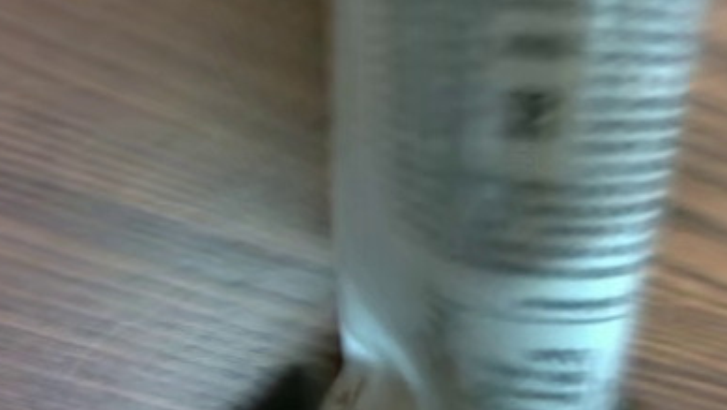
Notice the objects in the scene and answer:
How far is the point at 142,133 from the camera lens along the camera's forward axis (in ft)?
0.367

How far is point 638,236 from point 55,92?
107 millimetres

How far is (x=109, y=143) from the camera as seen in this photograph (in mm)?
113

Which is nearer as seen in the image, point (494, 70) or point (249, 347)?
point (494, 70)

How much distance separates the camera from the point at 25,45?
10.7cm

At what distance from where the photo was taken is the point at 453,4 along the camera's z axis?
9.0 centimetres

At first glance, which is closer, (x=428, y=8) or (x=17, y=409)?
(x=428, y=8)

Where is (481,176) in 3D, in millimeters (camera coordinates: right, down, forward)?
(19, -5, 97)

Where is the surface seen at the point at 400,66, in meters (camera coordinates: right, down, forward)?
(0.006, -0.022, 0.096)

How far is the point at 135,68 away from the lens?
0.108m

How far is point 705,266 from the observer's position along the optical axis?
0.116m

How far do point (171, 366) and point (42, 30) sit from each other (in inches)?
2.64

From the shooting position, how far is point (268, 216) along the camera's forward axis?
0.116m

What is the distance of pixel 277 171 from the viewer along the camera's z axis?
113 mm

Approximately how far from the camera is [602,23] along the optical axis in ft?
0.297

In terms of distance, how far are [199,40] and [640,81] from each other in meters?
0.074

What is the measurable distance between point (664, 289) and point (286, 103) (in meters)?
0.083

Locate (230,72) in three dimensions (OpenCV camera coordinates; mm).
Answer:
(-22, -23, 107)

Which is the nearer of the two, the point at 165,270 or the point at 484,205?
the point at 484,205

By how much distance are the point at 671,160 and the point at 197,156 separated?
87 mm

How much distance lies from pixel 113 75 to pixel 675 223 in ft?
0.351
